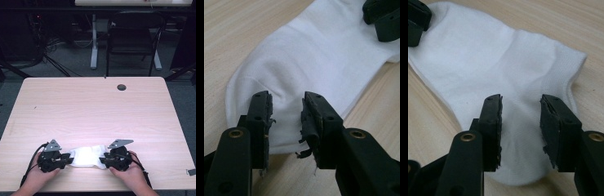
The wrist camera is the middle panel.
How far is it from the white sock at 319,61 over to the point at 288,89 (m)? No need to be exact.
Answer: Estimated: 0.04 m.
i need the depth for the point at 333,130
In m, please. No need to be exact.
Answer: Its depth is about 0.08 m.
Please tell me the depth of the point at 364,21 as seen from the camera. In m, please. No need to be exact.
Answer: About 0.18 m from the camera.
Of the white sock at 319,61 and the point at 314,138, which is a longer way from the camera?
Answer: The white sock at 319,61 is further away.
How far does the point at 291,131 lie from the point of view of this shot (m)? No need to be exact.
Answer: 0.10 m or so.
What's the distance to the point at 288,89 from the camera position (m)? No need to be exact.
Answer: About 0.11 m from the camera.
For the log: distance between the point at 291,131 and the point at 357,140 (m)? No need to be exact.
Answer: Best guess: 0.04 m.
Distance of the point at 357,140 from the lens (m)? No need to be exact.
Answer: Depth: 0.07 m.
